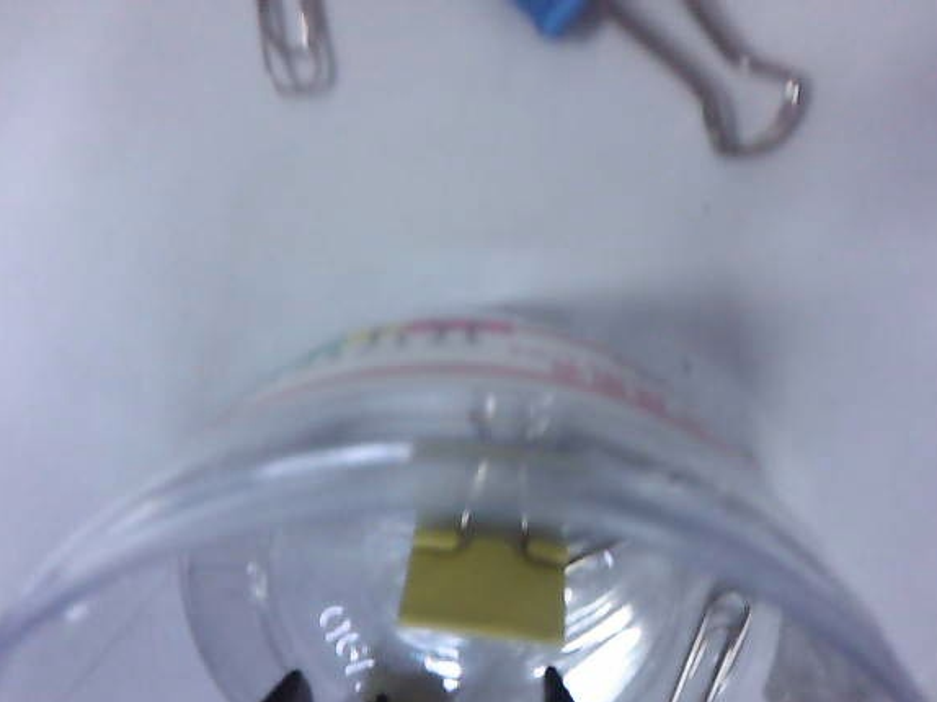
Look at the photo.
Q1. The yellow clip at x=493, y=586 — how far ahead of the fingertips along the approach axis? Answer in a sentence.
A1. Along where the gripper points, the separation between its tips and the yellow clip at x=493, y=586 is 0.020 m.

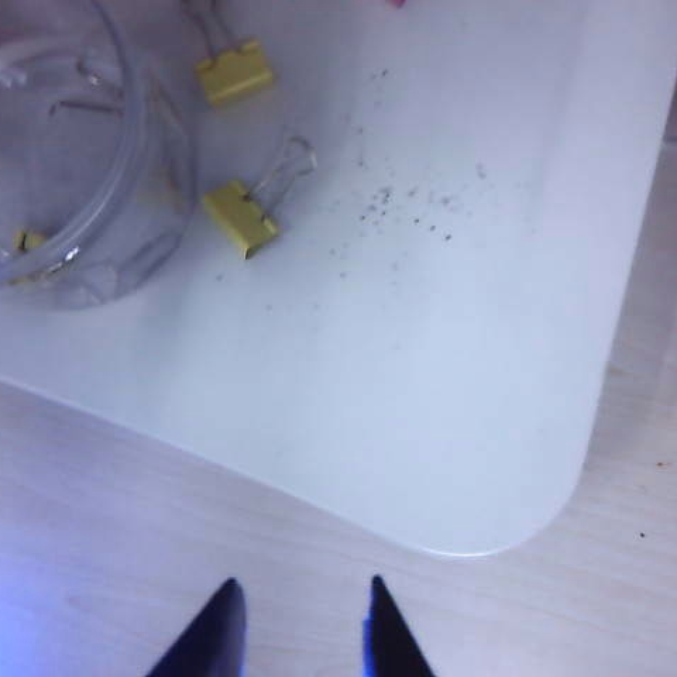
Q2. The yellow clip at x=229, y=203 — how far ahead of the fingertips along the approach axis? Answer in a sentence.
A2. Along where the gripper points, the separation between its tips and the yellow clip at x=229, y=203 is 0.162 m.

